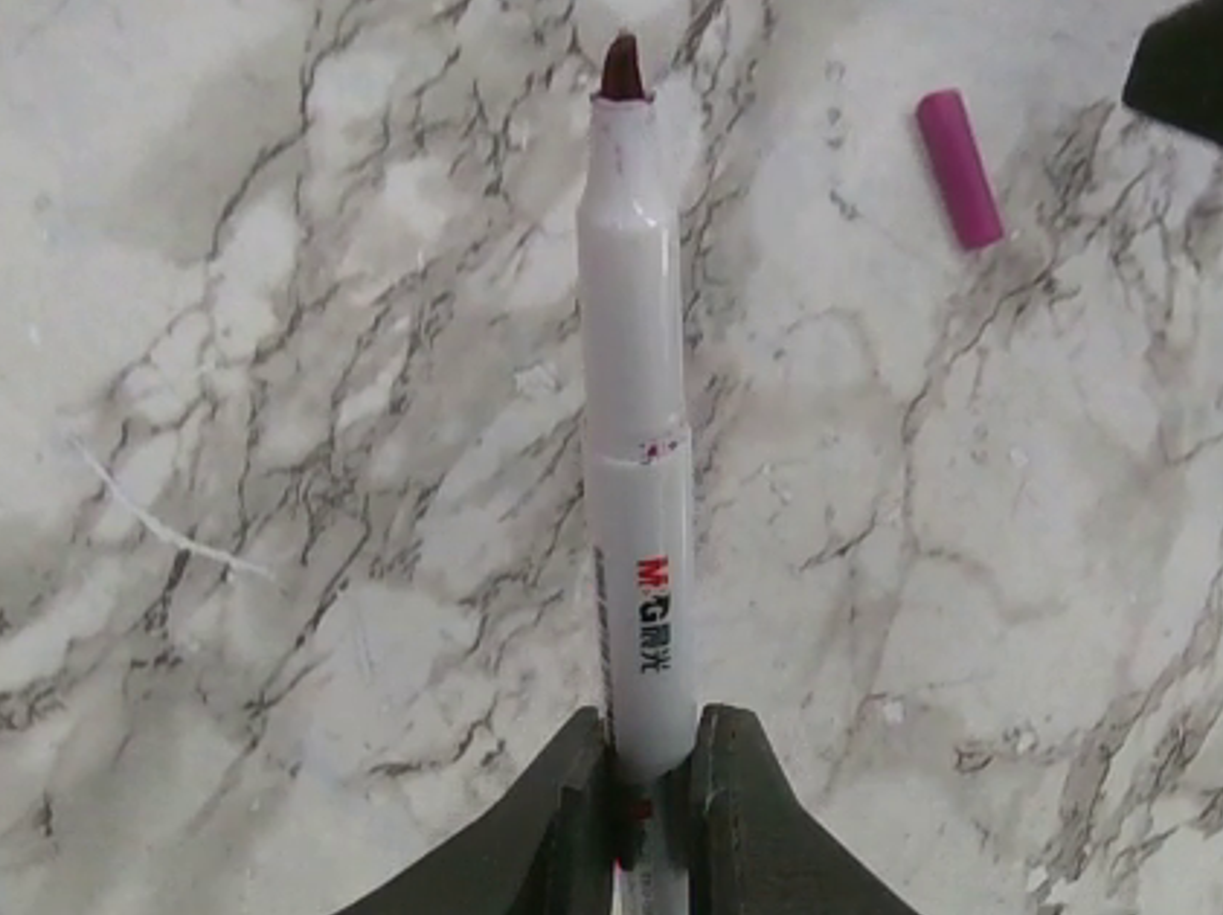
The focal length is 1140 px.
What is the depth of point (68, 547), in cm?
21.1
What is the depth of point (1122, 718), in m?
0.333
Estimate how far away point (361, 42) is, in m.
0.240
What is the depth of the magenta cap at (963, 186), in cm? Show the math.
True size ≈ 4.1 cm
Edges: (934, 95), (982, 244)
Apparent size = sqrt((982 - 934)^2 + (244 - 95)^2) = 157 px
Depth = focal length * true size / apparent size = 1140 * 4.1 / 157 = 29.8 cm
